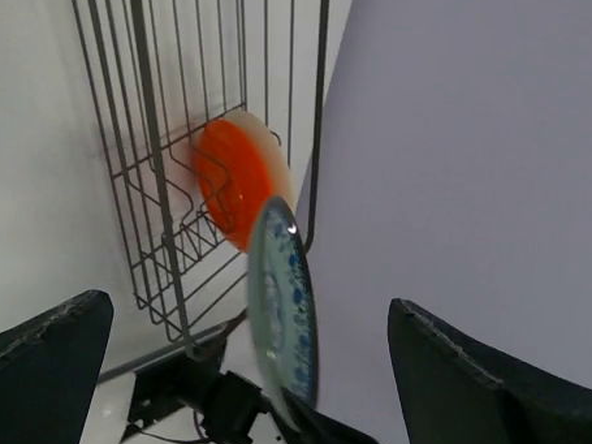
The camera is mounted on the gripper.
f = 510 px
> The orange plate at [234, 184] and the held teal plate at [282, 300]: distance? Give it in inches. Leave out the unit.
7.2
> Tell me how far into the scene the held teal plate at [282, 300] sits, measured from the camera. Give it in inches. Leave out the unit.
14.2
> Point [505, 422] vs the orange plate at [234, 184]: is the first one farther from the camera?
No
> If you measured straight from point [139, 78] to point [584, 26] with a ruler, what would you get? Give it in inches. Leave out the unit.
23.3
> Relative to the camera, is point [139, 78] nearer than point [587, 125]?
Yes
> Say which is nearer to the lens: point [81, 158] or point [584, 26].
point [81, 158]
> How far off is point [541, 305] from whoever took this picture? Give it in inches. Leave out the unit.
30.0
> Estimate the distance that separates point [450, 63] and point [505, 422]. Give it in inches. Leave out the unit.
31.1
